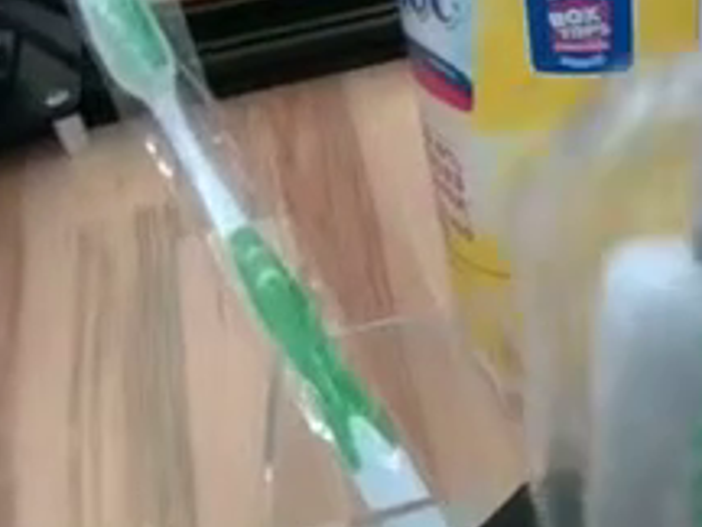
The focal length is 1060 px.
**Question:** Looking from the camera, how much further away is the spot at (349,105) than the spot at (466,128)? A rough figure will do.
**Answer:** 0.22 meters.

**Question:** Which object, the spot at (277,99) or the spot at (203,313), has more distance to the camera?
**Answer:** The spot at (277,99).

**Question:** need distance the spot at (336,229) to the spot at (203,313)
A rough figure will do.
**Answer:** 0.06 meters.

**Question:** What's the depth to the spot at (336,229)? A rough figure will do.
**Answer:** 0.42 meters.

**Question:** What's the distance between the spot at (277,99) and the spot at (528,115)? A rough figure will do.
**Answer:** 0.26 meters.

